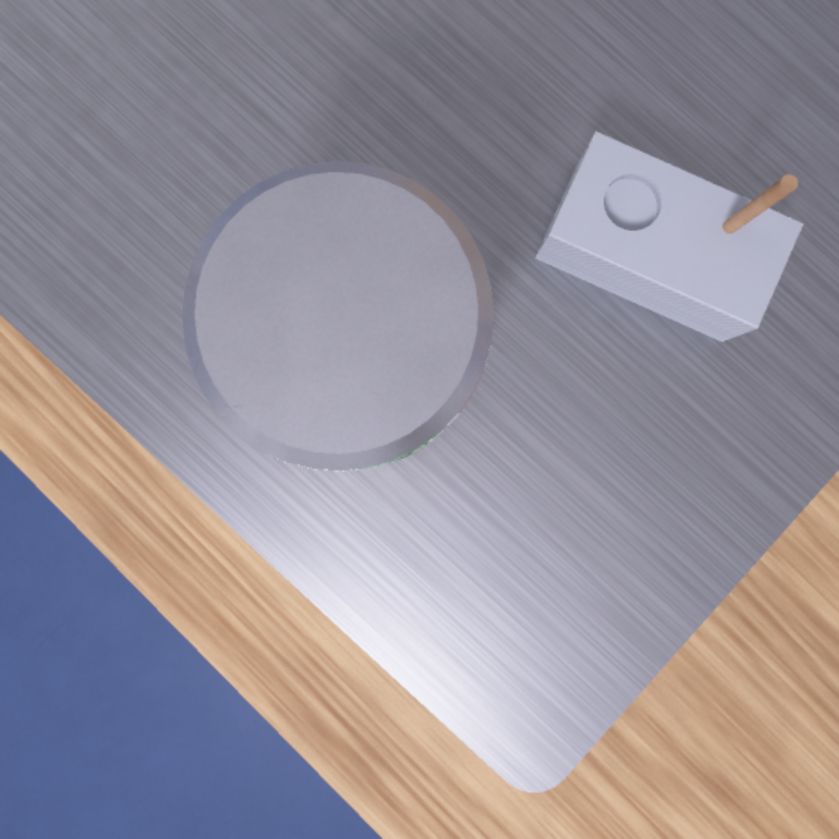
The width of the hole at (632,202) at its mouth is 19 mm.
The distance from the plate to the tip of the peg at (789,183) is 44 mm.
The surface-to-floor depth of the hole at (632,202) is 5 mm.
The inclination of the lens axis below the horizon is 88 deg.
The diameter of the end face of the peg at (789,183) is 5 mm.
